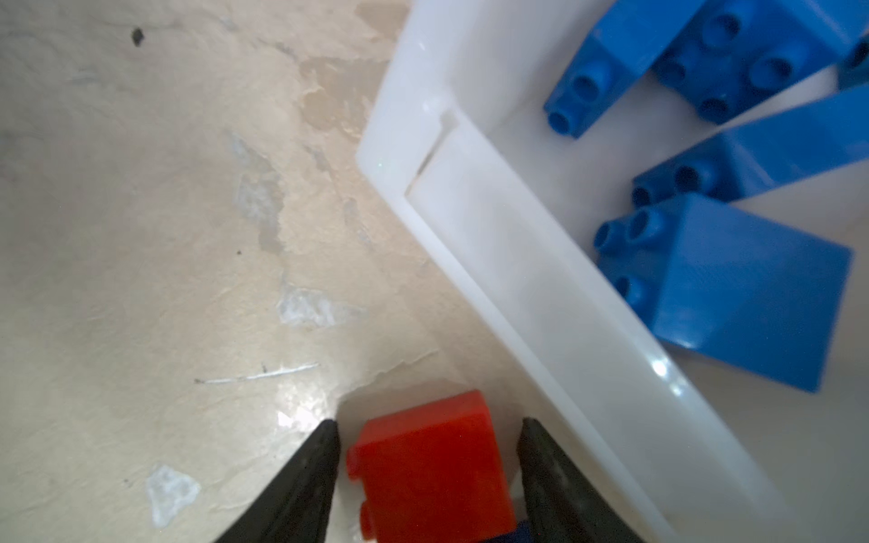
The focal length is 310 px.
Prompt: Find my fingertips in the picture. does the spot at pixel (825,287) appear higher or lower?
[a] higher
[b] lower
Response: [a]

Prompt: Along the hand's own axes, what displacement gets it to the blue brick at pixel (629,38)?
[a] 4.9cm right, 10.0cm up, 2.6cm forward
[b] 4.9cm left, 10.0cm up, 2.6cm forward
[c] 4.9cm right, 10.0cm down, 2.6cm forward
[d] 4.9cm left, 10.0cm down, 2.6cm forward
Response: [a]

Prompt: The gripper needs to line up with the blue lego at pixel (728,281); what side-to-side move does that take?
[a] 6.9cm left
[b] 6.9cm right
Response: [b]

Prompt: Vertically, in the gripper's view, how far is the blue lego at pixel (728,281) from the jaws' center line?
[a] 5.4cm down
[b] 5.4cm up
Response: [b]

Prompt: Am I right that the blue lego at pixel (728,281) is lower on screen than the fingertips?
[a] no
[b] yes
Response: [a]

